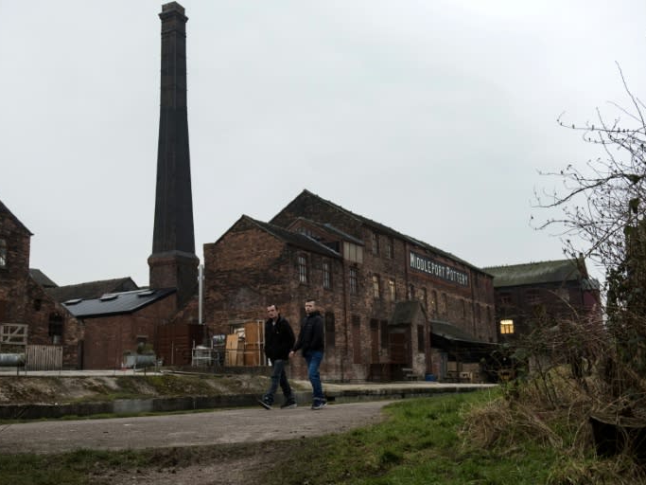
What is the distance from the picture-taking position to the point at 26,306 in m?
30.7

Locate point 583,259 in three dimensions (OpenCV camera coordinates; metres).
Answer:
(2.18, 0.14, 5.75)

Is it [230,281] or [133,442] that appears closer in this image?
[133,442]

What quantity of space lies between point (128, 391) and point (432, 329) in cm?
2963

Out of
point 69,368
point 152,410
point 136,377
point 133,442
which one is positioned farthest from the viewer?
point 69,368

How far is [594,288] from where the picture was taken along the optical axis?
6.00 m

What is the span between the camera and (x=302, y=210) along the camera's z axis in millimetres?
40338

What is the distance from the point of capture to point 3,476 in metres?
4.86

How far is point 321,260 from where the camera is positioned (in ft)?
108

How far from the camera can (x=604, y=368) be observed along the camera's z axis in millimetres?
5323

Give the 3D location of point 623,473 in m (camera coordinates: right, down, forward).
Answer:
(1.89, 1.45, 4.32)

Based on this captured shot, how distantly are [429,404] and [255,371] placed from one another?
12.8 metres

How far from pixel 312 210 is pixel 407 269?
22.4 feet

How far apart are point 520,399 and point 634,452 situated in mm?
1912

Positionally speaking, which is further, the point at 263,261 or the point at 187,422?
the point at 263,261

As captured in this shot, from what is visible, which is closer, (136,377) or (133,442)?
(133,442)

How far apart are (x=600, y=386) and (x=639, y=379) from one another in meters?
0.56

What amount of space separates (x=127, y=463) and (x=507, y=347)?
351 cm

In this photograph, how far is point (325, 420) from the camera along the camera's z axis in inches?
351

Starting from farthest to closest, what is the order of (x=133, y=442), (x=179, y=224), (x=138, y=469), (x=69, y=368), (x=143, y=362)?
(x=179, y=224)
(x=69, y=368)
(x=143, y=362)
(x=133, y=442)
(x=138, y=469)

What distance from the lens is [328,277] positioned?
109 feet

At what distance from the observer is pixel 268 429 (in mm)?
7813

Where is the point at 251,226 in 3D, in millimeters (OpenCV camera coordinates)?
(-3373, -731, 32140)
